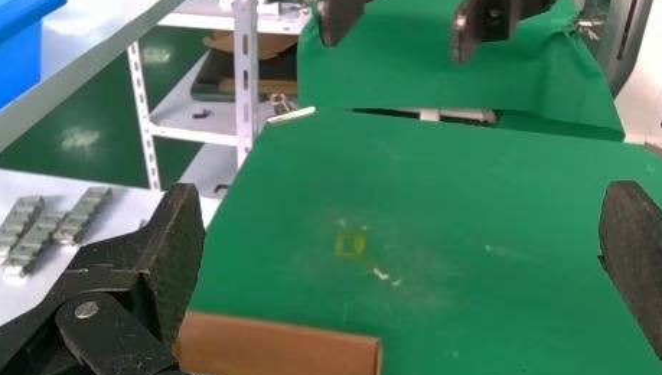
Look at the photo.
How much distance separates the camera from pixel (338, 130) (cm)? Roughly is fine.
About 90 centimetres.
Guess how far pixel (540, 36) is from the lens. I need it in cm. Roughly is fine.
Estimated at 133 centimetres.
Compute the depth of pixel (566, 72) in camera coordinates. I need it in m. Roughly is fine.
Its depth is about 1.35 metres.
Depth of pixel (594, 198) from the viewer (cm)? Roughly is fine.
Maybe 78 centimetres.
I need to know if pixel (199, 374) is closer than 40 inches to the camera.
yes
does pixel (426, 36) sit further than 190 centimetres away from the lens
no
